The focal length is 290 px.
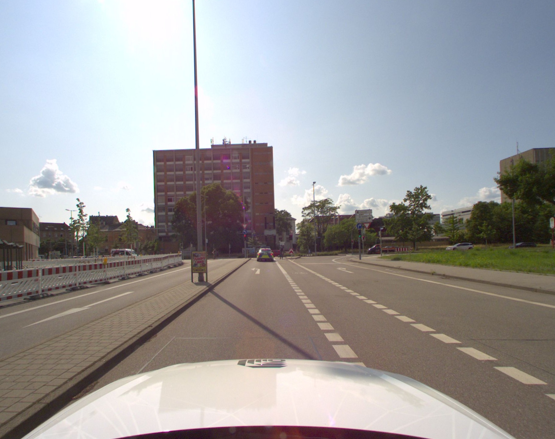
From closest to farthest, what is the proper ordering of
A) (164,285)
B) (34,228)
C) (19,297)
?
(19,297)
(164,285)
(34,228)

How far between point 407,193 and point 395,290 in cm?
7109

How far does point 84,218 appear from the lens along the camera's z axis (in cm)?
2275

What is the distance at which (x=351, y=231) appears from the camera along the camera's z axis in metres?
67.1

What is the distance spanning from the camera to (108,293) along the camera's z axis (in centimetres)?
1045

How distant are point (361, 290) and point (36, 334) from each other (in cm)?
924

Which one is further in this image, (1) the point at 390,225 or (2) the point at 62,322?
(1) the point at 390,225

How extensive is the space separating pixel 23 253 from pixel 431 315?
36364 millimetres

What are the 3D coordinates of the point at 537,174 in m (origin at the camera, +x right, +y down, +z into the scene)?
(25.14, -4.16, 30.94)

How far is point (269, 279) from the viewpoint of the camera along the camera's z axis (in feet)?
46.0

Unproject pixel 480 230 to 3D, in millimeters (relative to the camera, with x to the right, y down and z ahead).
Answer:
(47461, 2887, 72767)

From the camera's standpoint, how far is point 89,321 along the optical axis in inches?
231

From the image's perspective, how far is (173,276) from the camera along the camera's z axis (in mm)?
16408

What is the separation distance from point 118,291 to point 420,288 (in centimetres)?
1142

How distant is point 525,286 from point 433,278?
3967 mm

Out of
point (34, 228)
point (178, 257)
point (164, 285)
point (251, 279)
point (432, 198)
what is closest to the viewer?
point (164, 285)

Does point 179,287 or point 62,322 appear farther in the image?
point 179,287

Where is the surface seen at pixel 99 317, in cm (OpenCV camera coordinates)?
(-380, 207, 583)

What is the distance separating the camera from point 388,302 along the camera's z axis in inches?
323

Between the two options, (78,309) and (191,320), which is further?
(78,309)

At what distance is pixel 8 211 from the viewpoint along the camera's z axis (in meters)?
34.3

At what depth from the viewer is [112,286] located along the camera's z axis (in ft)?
42.0

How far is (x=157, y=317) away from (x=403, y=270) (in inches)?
665
